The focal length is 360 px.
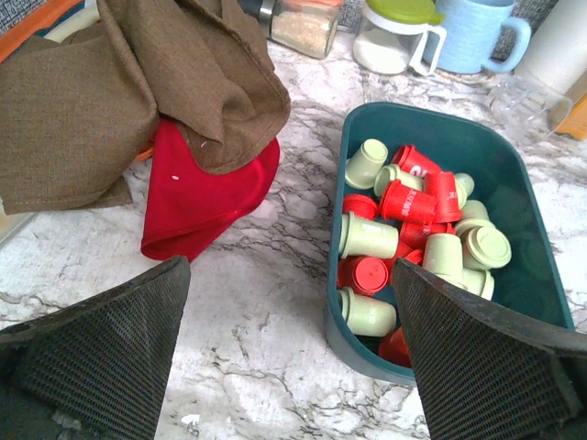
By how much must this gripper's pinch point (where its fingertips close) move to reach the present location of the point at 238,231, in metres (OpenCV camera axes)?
(-0.041, -0.009, 0.160)

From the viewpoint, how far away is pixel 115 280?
27.0 cm

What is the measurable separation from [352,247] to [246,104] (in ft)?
0.526

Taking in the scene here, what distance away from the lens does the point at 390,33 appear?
427mm

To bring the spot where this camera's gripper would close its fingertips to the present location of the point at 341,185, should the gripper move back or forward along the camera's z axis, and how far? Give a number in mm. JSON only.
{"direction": "forward", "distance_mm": 117}

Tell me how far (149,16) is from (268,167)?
14.6cm

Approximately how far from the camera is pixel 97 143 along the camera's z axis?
0.858 ft

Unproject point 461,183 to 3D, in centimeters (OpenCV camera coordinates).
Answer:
(15.5, -3.5, 32.8)

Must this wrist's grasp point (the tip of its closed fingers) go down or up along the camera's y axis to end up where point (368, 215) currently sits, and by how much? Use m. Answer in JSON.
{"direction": "up", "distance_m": 0.022}

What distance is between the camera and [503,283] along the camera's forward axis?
29.3cm

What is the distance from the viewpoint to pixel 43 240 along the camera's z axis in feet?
0.917

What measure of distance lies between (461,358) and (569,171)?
17.60 inches

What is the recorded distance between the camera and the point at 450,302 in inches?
3.65

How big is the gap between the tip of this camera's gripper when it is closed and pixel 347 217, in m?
0.125

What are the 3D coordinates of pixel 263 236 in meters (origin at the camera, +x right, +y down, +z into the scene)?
(-0.025, 0.013, 0.312)

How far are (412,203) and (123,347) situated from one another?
0.245m

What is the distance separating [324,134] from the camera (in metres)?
0.395

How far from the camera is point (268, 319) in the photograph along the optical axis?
271mm

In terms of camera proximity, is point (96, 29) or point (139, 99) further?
point (96, 29)

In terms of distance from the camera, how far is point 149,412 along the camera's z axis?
0.111 metres

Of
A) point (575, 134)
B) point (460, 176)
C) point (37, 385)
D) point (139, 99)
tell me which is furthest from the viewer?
point (575, 134)

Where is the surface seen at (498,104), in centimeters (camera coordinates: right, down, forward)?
(25.6, -14.5, 44.3)

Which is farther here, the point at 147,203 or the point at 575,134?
the point at 575,134

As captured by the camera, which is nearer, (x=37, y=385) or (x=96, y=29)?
(x=37, y=385)

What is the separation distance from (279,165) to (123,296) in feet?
0.897

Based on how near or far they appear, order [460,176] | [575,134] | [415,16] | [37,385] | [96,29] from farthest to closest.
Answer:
[575,134] > [415,16] > [96,29] > [460,176] > [37,385]

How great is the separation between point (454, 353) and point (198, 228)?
23.3 cm
